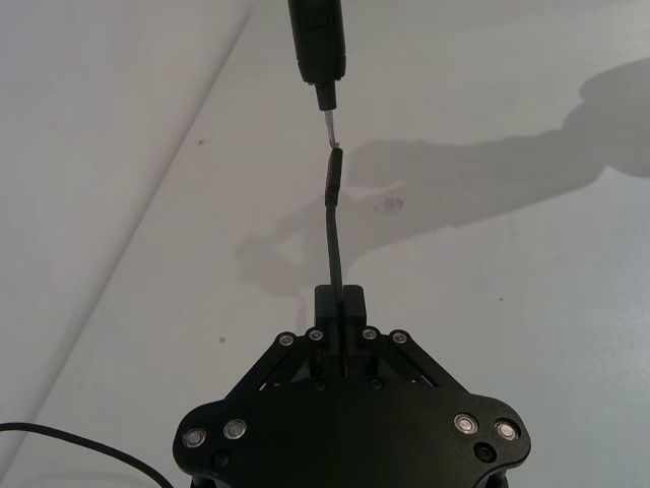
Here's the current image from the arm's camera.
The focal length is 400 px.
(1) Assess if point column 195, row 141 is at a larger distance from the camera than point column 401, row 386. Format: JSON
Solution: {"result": true}
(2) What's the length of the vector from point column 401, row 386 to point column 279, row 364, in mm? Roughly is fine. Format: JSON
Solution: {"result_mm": 46}
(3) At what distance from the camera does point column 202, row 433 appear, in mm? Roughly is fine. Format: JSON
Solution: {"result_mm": 104}
